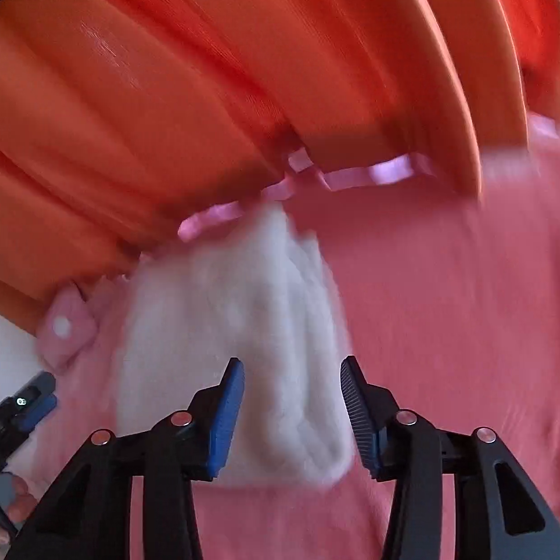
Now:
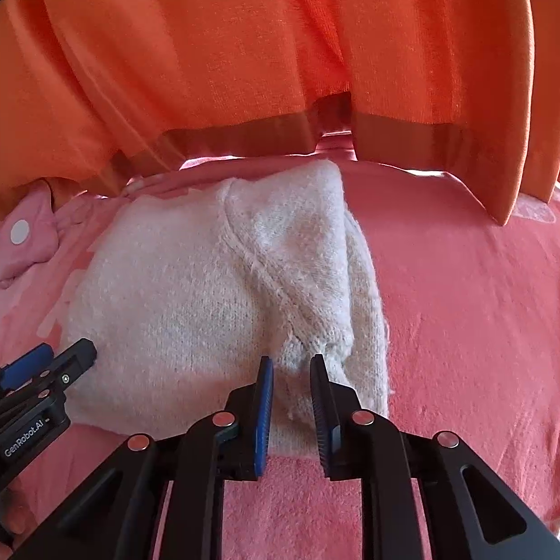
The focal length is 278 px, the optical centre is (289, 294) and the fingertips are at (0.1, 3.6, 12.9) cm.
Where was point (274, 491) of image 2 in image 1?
[282, 504]
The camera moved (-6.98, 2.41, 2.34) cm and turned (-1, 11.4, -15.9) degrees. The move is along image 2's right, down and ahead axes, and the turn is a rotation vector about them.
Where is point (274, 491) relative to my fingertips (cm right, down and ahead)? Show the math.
Match in image 1: (282, 504)
Lens distortion: too large to triangulate
Depth ≈ 13.2 cm
Right of the camera ≈ -0.8 cm
Down from the camera ≈ 11.5 cm
Offset = (right, down, depth) - fingertips = (-0.8, 11.5, 13.2) - (0.1, 3.6, 12.9) = (-0.9, 7.9, 0.3) cm
Between the fingers? no
